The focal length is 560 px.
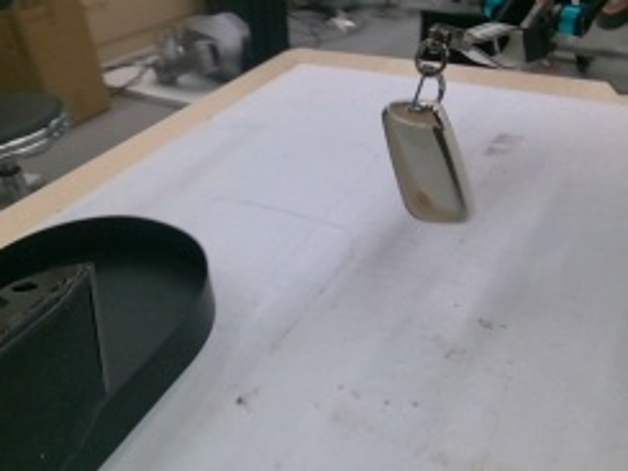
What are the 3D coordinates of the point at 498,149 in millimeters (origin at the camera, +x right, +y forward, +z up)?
(170, 515, 79)

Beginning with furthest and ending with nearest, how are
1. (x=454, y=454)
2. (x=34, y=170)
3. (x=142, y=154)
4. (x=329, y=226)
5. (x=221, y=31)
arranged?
1. (x=221, y=31)
2. (x=34, y=170)
3. (x=142, y=154)
4. (x=329, y=226)
5. (x=454, y=454)

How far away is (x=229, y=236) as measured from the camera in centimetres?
41.4

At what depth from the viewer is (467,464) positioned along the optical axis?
0.250 meters

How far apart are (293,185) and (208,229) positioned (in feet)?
0.295

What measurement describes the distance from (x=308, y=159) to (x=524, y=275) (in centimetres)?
22.9

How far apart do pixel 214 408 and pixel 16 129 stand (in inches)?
41.63

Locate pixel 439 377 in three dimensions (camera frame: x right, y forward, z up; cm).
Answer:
(6.7, 29.3, -7.6)

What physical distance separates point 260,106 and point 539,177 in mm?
315

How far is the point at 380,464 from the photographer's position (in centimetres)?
25.2

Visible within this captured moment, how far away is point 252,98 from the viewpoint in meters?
0.649

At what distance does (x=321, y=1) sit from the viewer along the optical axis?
145.72 inches

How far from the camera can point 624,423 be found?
0.867ft

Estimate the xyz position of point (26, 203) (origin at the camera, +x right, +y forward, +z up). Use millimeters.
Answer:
(-261, 505, 29)

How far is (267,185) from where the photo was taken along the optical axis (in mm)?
479

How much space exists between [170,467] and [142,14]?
126.43 inches

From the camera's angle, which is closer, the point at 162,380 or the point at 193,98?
the point at 162,380

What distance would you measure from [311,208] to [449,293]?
0.140m

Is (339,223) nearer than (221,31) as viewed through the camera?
Yes

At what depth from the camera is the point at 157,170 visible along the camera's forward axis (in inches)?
20.17

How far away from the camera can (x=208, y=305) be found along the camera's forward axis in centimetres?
32.3

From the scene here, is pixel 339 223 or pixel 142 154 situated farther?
pixel 142 154

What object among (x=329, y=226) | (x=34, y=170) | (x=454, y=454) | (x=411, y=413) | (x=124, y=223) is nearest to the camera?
(x=454, y=454)
